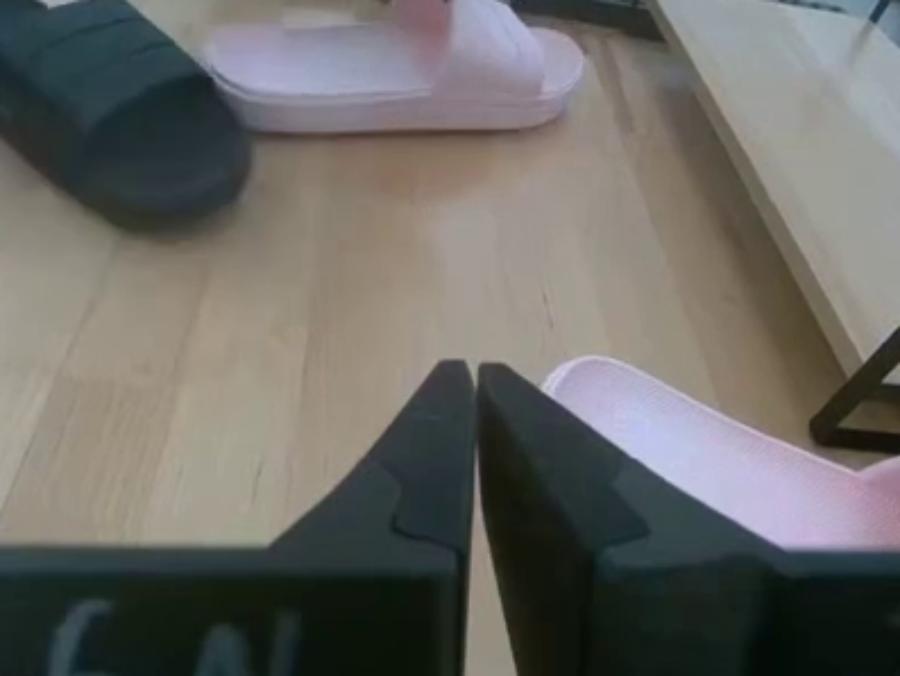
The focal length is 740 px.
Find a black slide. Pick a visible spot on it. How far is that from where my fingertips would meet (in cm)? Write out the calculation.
Where the fingertips would meet: at (487, 403), depth ≈ 10.9 cm
Black slide: at (71, 73), depth ≈ 34.1 cm
Ahead = object depth - fingertip depth = 34.1 - 10.9 = 23.2 cm
Right of the fingertips ≈ -17.0 cm
Down from the fingertips ≈ -11.2 cm
Straight-line distance = √(ahead² + right² + down²) = √(23.2² + (-17.0)² + (-11.2)²) = 30.9 cm
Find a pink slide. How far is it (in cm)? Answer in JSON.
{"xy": [443, 69], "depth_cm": 43.8}
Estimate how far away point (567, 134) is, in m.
0.479
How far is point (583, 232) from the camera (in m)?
0.408
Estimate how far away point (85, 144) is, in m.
0.335
